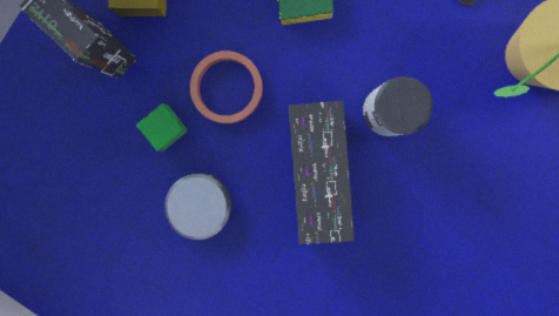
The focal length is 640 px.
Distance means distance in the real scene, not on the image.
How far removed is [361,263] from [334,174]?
16.2 cm

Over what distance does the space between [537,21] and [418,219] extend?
0.284 m

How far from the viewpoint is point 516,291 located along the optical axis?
33.41 inches

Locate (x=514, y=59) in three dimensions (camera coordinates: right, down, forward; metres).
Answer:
(0.285, -0.120, 0.784)

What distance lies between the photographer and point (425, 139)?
847mm

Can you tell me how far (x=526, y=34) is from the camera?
2.439ft

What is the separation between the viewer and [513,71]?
2.692 ft

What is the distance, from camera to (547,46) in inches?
29.25

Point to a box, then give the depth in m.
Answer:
[321, 173], 0.753 m

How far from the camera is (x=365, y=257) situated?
0.852m

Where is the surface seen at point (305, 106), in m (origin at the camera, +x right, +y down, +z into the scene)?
(0.031, -0.061, 0.752)

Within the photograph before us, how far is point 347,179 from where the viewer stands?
75.2 cm

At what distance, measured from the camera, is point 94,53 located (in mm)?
705
